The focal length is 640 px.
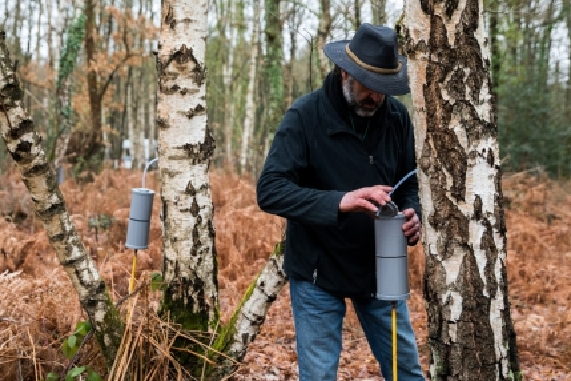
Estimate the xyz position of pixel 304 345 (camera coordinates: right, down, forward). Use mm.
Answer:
(86, 728, 3019)

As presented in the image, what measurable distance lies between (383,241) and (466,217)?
43cm

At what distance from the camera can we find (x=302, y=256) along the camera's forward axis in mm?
3001

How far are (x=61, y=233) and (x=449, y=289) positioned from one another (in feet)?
6.27

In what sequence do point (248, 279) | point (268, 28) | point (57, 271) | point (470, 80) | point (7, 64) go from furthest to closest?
1. point (268, 28)
2. point (248, 279)
3. point (57, 271)
4. point (7, 64)
5. point (470, 80)

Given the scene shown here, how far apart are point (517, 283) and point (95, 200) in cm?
632

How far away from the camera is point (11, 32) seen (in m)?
26.7

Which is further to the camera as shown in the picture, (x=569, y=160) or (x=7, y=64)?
(x=569, y=160)

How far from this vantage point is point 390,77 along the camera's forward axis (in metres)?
2.83

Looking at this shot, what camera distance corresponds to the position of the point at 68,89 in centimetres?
1182

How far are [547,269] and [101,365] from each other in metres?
5.98

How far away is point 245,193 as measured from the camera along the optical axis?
10686 millimetres

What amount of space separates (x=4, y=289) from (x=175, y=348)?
1.46 m

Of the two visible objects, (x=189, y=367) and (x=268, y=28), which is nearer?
(x=189, y=367)

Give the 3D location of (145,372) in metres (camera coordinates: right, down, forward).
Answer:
(-0.75, 0.97, 3.40)

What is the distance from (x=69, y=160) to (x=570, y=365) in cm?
1084

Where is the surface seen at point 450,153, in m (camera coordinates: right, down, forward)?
(0.61, -0.14, 2.37)

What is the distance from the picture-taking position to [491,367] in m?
2.42

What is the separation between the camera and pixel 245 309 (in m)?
3.74

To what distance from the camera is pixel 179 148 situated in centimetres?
347

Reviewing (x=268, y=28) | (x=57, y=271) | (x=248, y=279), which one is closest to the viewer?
(x=57, y=271)

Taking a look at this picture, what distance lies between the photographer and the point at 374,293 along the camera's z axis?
303 cm

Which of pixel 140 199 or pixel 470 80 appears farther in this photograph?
pixel 140 199
